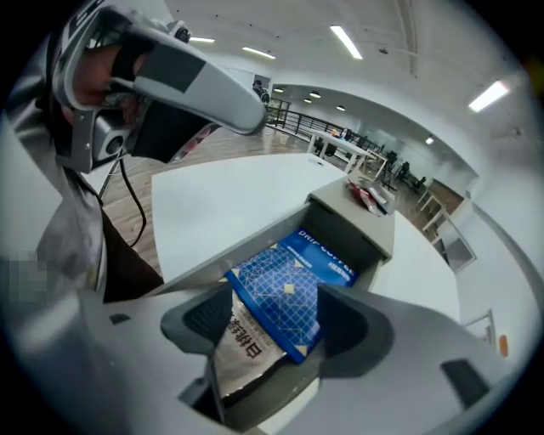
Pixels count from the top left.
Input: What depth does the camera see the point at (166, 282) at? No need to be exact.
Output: about 10 cm
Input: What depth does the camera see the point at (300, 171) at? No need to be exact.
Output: about 36 cm
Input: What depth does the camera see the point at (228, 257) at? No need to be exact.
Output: about 10 cm
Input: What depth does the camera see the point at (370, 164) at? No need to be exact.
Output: about 406 cm
